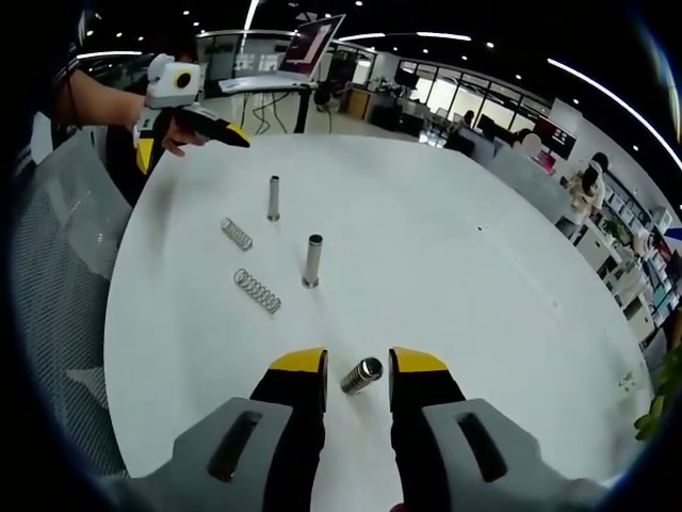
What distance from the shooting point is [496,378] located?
0.17 metres

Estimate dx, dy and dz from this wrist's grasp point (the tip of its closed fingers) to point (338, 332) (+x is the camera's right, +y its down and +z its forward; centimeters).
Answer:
(-1.5, 0.7, 6.2)

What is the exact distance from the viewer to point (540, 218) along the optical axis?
0.65 metres

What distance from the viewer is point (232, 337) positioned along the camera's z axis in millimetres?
159

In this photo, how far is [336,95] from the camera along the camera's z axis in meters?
4.26

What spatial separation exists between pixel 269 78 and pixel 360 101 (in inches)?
184.30

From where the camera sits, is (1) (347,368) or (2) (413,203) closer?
(1) (347,368)

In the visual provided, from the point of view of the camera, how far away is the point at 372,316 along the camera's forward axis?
0.679ft

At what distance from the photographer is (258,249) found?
0.774 feet

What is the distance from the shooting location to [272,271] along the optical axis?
21.9cm

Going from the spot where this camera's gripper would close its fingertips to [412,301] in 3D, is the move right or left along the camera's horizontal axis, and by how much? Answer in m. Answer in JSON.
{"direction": "right", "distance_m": 0.062}

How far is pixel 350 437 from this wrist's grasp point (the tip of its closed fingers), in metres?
0.07

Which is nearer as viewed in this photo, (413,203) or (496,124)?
(413,203)

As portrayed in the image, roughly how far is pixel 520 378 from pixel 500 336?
6.1 centimetres

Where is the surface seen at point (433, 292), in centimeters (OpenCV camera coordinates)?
(9.5, 4.6, 24.5)

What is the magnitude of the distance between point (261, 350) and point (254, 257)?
10.4 cm

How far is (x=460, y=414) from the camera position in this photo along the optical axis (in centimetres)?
5.0

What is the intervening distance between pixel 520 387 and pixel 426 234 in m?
0.26

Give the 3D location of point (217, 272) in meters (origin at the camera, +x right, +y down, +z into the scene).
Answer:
(-0.135, 0.020, 0.201)

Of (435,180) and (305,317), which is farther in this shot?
(435,180)

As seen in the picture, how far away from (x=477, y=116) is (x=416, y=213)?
18.356 feet

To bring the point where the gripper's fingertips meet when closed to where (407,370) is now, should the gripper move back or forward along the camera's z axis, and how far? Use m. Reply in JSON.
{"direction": "back", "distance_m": 0.045}

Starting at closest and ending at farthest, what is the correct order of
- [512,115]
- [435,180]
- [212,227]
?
[212,227] → [435,180] → [512,115]

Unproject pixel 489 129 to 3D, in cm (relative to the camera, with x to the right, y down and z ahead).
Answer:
(304.9, -271.1, 372.3)

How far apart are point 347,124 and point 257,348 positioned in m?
4.79

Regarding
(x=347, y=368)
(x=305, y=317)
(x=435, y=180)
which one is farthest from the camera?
(x=435, y=180)

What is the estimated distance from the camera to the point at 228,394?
0.409 ft
